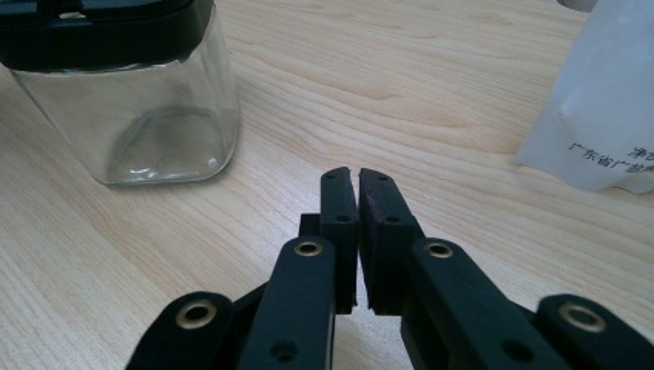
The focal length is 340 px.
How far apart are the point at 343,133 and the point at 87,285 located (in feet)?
0.46

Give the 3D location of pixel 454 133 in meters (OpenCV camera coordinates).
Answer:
(0.073, -0.030, 0.192)

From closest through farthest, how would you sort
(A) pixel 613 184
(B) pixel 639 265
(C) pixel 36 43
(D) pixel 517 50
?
1. (C) pixel 36 43
2. (B) pixel 639 265
3. (A) pixel 613 184
4. (D) pixel 517 50

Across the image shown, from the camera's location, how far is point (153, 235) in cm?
14.9

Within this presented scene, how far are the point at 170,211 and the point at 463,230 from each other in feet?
0.44

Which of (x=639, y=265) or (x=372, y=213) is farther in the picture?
(x=639, y=265)

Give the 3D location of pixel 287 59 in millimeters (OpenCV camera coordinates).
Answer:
(-30, -96, 256)

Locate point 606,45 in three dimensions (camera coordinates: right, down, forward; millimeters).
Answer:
(106, -52, 125)

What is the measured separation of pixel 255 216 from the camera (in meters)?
0.15

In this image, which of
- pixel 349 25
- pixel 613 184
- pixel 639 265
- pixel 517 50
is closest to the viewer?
pixel 639 265

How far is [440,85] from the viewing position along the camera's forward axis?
8.92 inches

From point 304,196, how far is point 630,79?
0.14m

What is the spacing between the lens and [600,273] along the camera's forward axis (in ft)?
0.44

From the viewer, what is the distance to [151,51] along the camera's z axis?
0.379 ft

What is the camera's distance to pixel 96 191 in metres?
0.17

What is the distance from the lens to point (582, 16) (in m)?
0.30

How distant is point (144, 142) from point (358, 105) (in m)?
0.12

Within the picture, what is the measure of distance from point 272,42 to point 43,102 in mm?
180

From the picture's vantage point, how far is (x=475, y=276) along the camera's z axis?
0.06m

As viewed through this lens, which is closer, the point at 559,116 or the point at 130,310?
the point at 130,310

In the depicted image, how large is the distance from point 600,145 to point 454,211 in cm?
6.7

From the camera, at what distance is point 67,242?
148 mm

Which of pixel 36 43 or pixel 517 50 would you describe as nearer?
pixel 36 43
